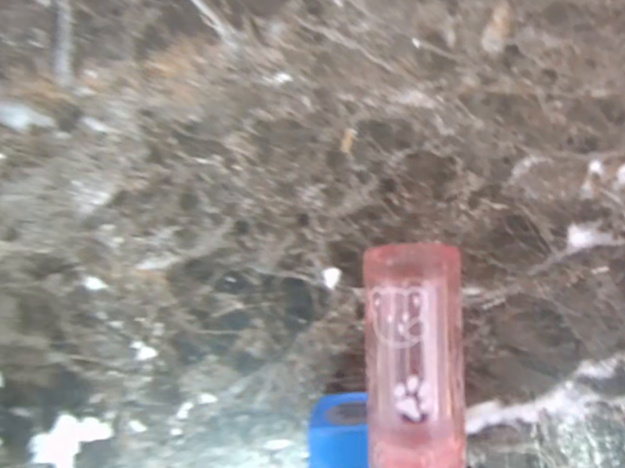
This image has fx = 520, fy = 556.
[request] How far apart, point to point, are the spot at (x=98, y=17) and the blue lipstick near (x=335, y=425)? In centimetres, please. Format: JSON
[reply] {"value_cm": 11.6}
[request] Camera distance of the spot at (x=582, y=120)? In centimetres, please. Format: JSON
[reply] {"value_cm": 12.4}
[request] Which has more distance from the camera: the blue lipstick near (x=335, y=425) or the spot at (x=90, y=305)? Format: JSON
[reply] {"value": "spot at (x=90, y=305)"}
